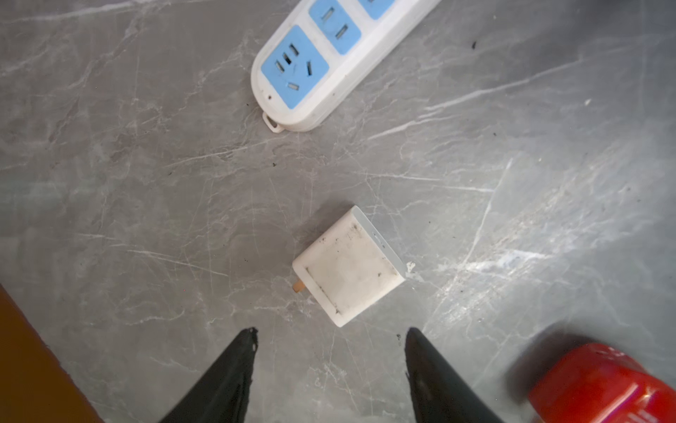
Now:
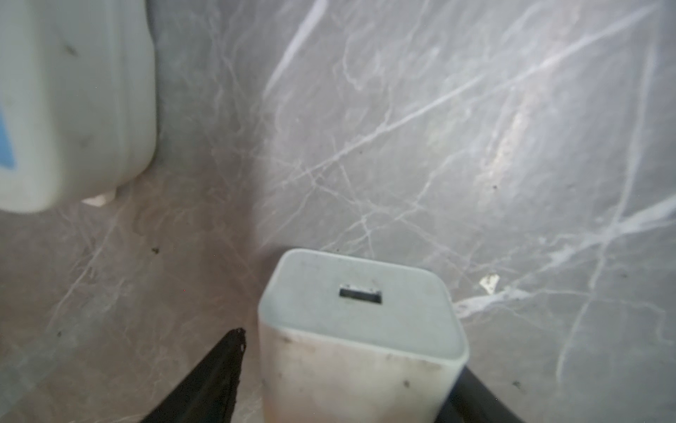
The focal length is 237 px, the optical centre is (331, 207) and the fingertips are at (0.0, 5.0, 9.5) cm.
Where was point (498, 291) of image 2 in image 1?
[412, 272]
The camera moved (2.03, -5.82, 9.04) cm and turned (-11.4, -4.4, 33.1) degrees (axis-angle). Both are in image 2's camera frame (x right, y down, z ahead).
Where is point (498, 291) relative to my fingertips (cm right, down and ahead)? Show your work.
In image 1: (412, 272)
Lens distortion: small
Without the rotation = (412, 272) rotated by (11.4, 4.4, -33.1) degrees = (440, 167)
Parallax in y = 167 - 291 = -124 px
Pixels from centre = 167 - 207 = -40 px
Depth = (focal length * move down - pixels from centre * move ahead) / parallax = (237 * (-5.82) - (-40) * 9.04) / (-124) = (-1379.34 - (-361.6)) / (-124) = -1017.74 / (-124) = 8.2 cm
Right of the camera: about 5.8 cm
Down from the camera: about 2.7 cm
Offset = (right, down, depth) - fingertips = (5.8, 2.7, 8.2) - (0.0, 5.0, 9.5) = (5.8, -2.3, -1.3) cm
Is that point where the fingertips would close? no
